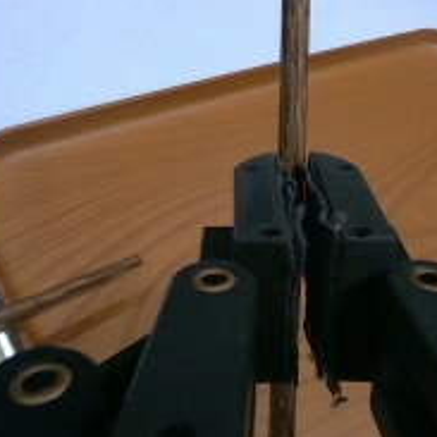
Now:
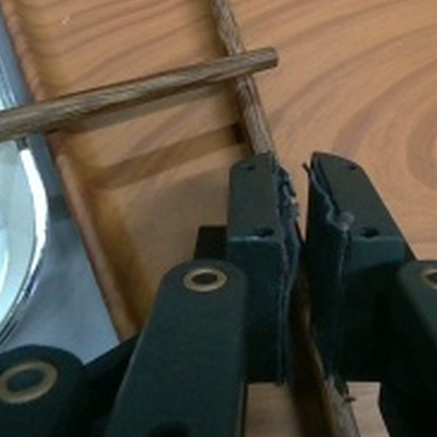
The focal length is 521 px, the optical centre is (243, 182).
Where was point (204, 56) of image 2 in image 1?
[102, 259]
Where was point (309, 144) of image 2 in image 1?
hidden
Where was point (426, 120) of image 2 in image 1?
hidden
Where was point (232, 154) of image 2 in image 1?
[123, 317]
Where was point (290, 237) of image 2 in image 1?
on the gripper
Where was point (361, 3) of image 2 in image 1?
[198, 211]
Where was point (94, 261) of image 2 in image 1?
hidden
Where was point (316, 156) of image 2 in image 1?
on the gripper
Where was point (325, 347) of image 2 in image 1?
on the gripper
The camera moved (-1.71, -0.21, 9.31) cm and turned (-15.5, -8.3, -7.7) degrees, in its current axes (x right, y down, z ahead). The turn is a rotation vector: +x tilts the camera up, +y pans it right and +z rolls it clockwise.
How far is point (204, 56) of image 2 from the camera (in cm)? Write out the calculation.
Same point in image 1: (102, 259)
Lens distortion: small
With the camera's turn undone = (102, 259) rotated by (15.5, 8.3, 7.7) degrees = (181, 103)
Disparity in y = 103 - 56 = 47 px
Pixels from centre = 103 - 182 = -79 px
Depth = (focal length * move down - pixels from centre * move ahead) / disparity = (521 * (-0.21) - (-79) * 9.31) / 47 = (-109.41 - (-735.49)) / 47 = 626.08 / 47 = 13.3 cm
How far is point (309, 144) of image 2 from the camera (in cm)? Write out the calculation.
Same point in image 1: hidden, so can't triangulate
Depth by eye: about 12.5 cm
